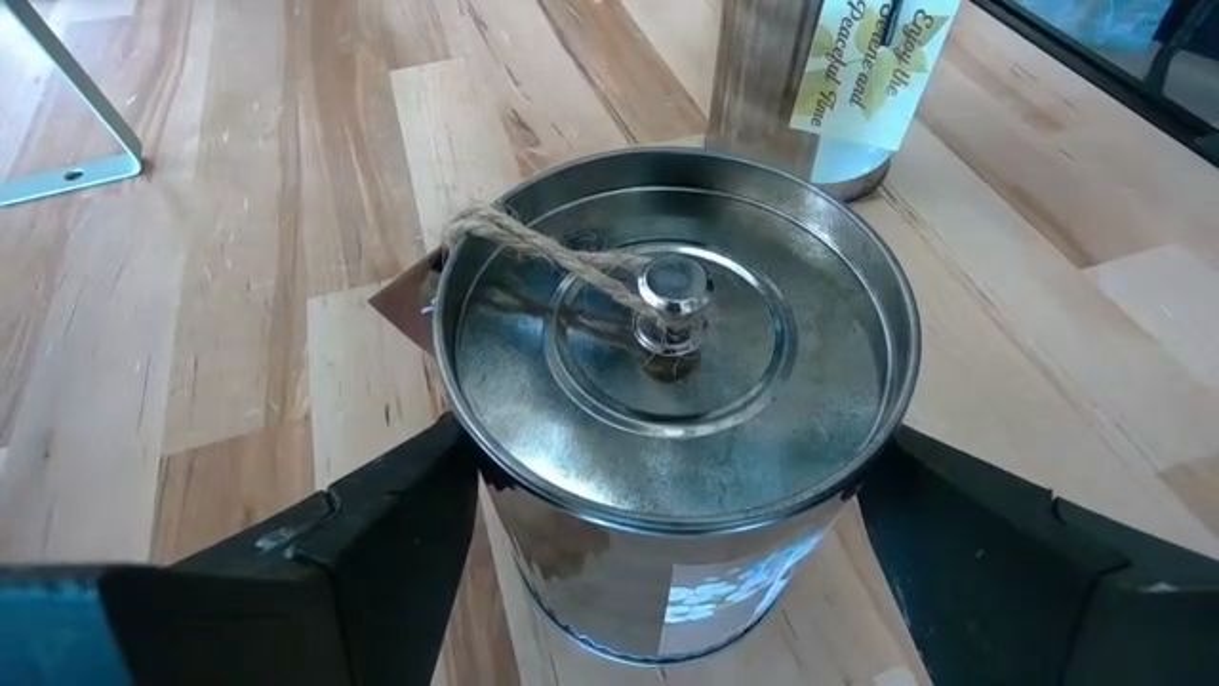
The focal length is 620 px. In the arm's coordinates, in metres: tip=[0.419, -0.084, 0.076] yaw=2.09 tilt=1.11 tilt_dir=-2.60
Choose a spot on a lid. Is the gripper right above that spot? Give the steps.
Lid: pixel (696, 427)
Where the gripper would land: (670, 455)
Gap right in the picture ≈ 0.003 m
Gap up in the picture ≈ -0.009 m, after correcting for the viewing angle (in raw pixels, the point is above the landing spot)
Picture right, in the arm's axes = (cos(yaw), sin(yaw)) = (cos(2.09), sin(2.09)) = (-0.496, 0.868)
Picture up, in the arm's axes = (-sin(yaw), cos(yaw)) = (-0.868, -0.496)
Move = gap right * picture right + gap up * picture up = 0.003 * (-0.496, 0.868) + (-0.009) * (-0.868, -0.496) = (0.006, 0.007) m
Target = tip + move = (0.419, -0.084) + (0.006, 0.007) = (0.425, -0.077) m
Distance to move = sqrt(0.006^2 + 0.007^2) = 0.009 m
Lined up (within 0.02 m)? 0.009 < 0.02, so yes
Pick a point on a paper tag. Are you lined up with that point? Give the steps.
Paper tag: pixel (865, 77)
Where the gripper would land: (670, 455)
Gap right in the picture ≈ 0.068 m
Gap up in the picture ≈ 0.128 m
Picture right, in the arm's axes = (cos(yaw), sin(yaw)) = (cos(2.09), sin(2.09)) = (-0.496, 0.868)
Picture up, in the arm's axes = (-sin(yaw), cos(yaw)) = (-0.868, -0.496)
Move = gap right * picture right + gap up * picture up = 0.068 * (-0.496, 0.868) + 0.128 * (-0.868, -0.496) = (-0.145, -0.004) m
Target = tip + move = (0.419, -0.084) + (-0.145, -0.004) = (0.274, -0.088) m
Distance to move = sqrt((-0.145)^2 + (-0.004)^2) = 0.145 m
Lined up (within 0.02 m)? 0.145 >= 0.02, so no
